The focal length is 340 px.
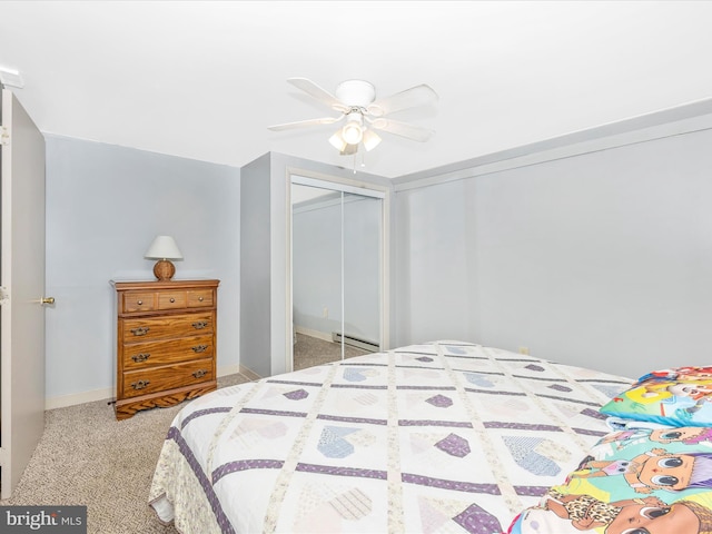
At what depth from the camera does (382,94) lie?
2.14 metres

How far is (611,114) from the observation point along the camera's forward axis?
2404mm

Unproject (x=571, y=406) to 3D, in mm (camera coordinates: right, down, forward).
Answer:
(944, 612, 1487)

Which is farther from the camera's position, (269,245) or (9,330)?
(269,245)

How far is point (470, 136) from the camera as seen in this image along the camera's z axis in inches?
112

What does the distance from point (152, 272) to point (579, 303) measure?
12.7 feet

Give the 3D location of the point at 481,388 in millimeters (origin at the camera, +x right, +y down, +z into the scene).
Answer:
(624, 608, 1691)

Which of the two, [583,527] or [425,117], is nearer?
[583,527]

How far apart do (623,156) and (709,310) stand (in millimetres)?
1238

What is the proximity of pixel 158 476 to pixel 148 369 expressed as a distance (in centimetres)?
164

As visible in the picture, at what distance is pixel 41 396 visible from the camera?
252 cm

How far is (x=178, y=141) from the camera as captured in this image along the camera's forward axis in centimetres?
302

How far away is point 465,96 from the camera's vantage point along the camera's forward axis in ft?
7.14

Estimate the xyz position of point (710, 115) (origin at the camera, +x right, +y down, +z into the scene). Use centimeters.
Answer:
(235, -101, 225)

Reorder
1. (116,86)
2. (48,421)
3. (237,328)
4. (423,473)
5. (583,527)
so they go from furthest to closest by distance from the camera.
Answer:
(237,328) > (48,421) > (116,86) > (423,473) > (583,527)

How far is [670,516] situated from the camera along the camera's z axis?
62 centimetres

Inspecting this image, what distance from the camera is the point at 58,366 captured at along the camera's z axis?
288 cm

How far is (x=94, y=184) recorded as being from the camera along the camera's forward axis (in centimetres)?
301

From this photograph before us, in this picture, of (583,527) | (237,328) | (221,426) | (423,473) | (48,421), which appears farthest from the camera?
(237,328)

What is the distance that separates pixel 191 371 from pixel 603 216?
12.3 feet

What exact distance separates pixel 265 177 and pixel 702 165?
3422mm

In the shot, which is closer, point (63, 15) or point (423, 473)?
point (423, 473)

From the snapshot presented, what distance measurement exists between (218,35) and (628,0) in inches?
70.4
